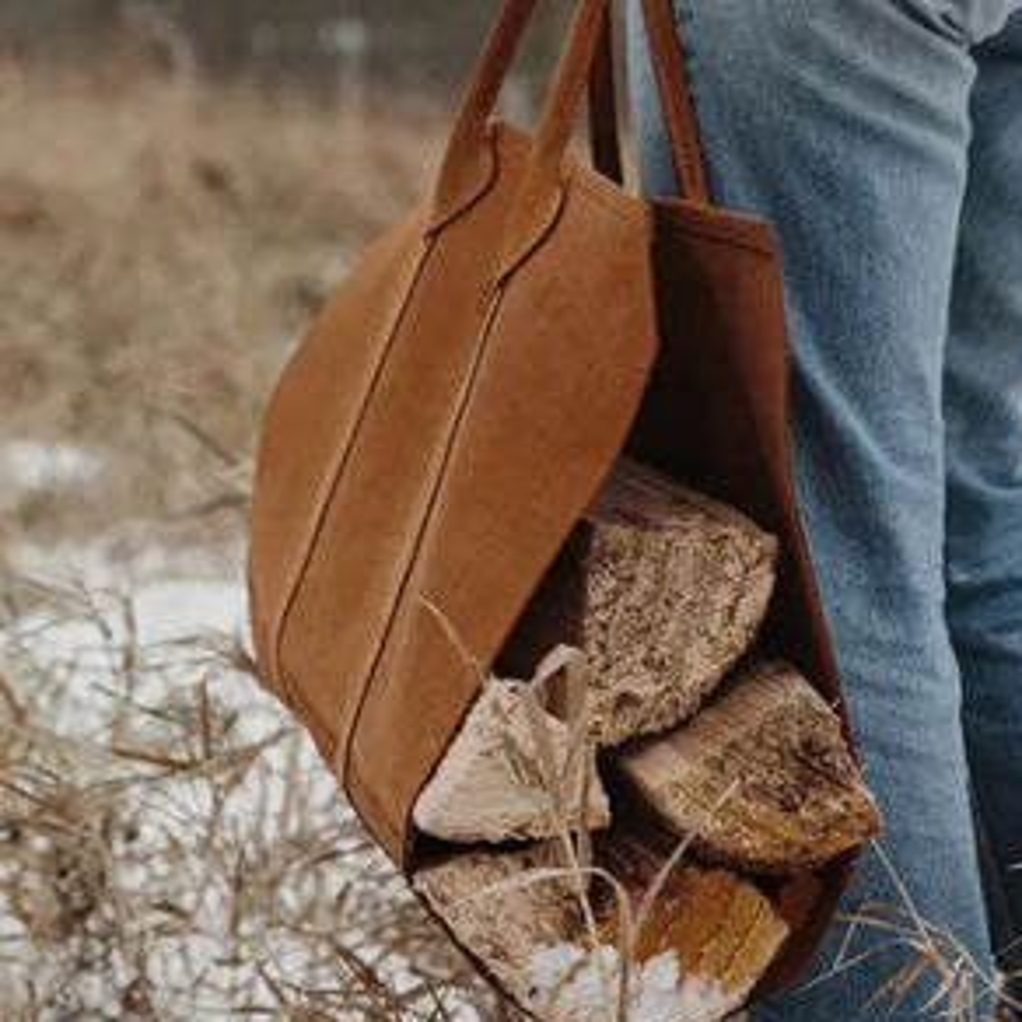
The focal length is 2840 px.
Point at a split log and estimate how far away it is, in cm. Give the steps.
Pixel: (596, 925)
Opposite edges: (421, 894), (768, 964)
Span in the image = √((768 - 421)² + (964 - 894)²) = 354 px
Actual span ≈ 21.4 cm
Depth = focal length × actual span / span in the image = 2840 × 21.4 / 354 = 171.7 cm
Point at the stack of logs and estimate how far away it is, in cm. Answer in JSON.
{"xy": [638, 778], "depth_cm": 172.5}
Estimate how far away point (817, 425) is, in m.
1.781
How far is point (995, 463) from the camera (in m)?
2.083
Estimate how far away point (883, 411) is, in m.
1.797
